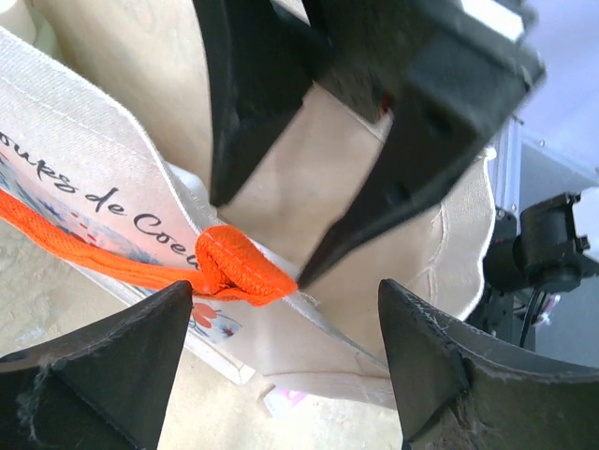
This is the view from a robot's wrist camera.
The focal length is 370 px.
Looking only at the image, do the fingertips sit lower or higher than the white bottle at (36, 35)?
lower
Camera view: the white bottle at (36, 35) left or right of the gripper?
left
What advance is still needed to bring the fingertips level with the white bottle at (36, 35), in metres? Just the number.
0.181
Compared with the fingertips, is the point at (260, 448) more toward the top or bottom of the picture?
bottom
